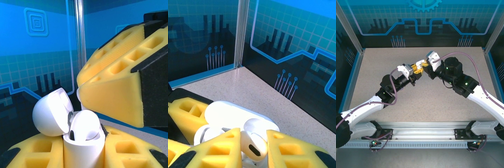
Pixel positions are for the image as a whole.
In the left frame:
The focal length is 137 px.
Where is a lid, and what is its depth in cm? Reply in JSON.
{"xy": [51, 112], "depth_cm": 7.2}
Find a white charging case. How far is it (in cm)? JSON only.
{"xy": [83, 148], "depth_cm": 6.6}
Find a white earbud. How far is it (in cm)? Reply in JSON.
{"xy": [84, 126], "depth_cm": 7.7}
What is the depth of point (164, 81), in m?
0.064
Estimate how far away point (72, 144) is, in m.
0.067
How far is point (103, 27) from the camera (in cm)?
73.1
